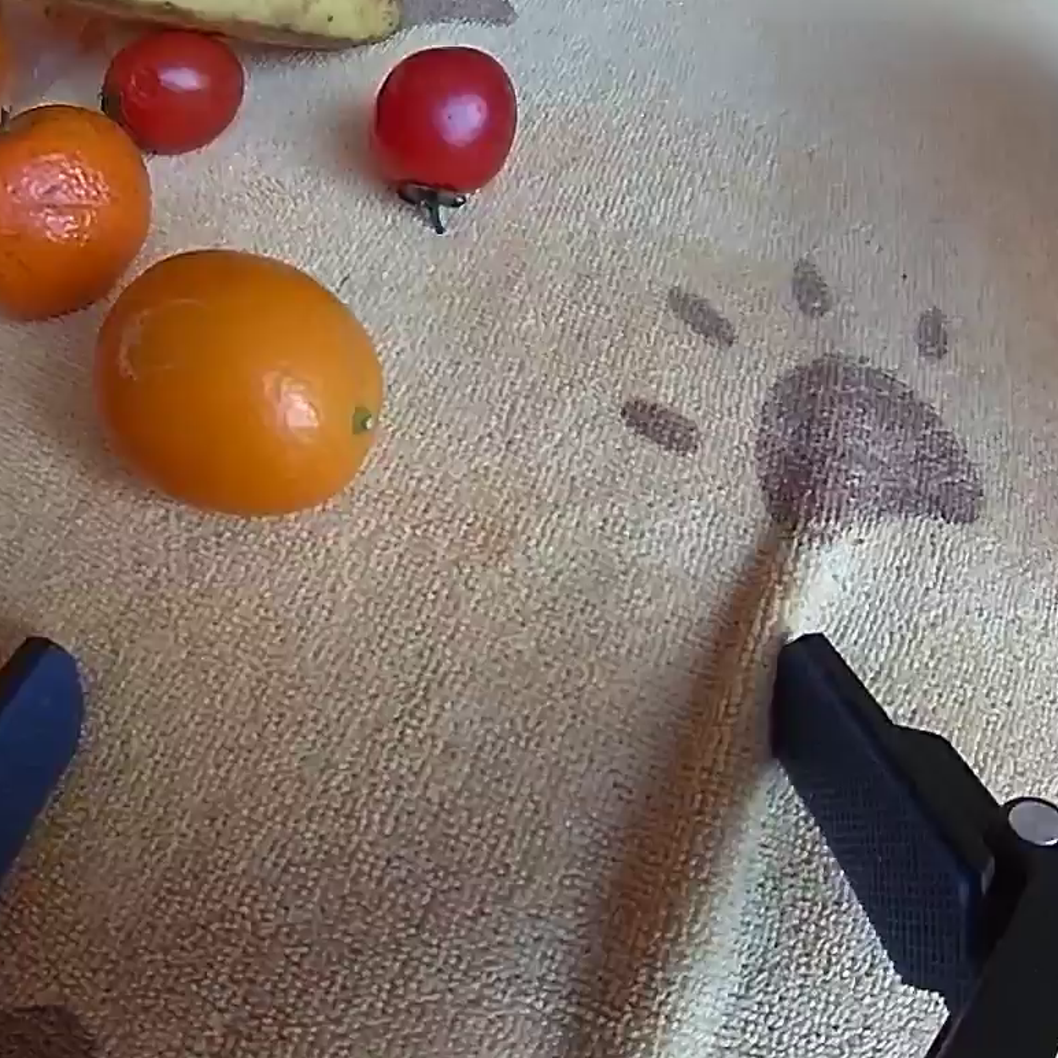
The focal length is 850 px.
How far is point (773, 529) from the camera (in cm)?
12.1
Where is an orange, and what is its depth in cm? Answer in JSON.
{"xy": [239, 383], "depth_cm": 10.3}
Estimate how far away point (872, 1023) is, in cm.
7.7
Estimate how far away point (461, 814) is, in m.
0.099
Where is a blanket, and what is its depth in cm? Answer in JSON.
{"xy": [422, 932], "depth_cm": 8.9}
